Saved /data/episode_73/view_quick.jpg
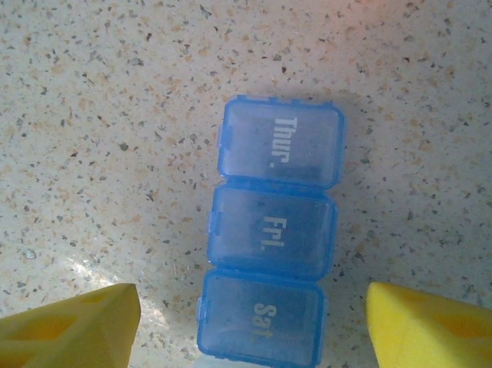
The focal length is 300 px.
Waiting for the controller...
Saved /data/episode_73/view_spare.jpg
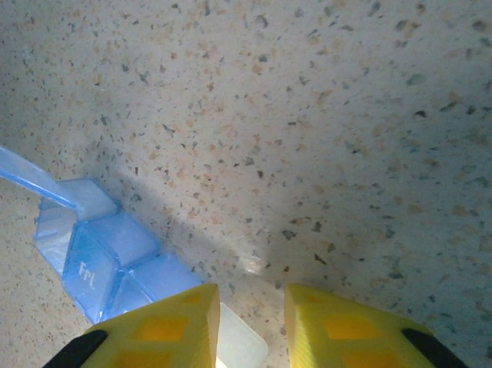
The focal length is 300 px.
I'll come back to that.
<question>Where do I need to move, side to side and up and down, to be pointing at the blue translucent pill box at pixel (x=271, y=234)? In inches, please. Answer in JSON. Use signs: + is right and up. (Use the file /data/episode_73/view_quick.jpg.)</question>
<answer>{"right_in": 0.2, "up_in": 0.6}</answer>
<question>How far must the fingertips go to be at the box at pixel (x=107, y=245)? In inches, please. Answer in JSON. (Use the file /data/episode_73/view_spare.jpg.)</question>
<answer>{"result_in": 2.2}</answer>
